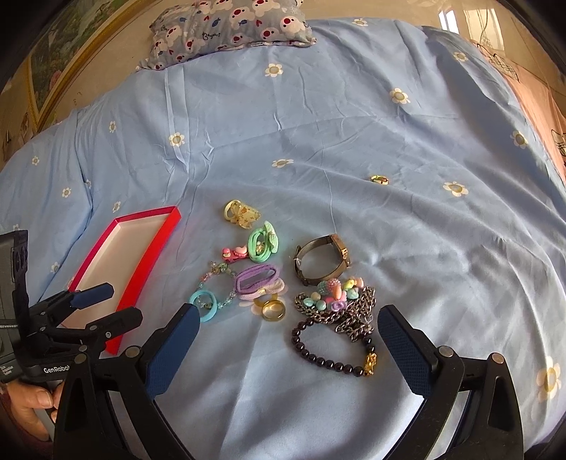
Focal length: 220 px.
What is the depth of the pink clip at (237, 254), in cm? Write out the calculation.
Physical size ~ 3.4 cm
Endpoints: (222, 256), (248, 253)
Size in the image = sqrt((248 - 222)**2 + (256 - 253)**2) = 26 px
Distance = focal length * physical size / size in the image = 220 * 3.4 / 26 = 28.8 cm
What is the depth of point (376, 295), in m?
0.186
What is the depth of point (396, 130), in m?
0.394
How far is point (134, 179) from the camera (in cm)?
55.7
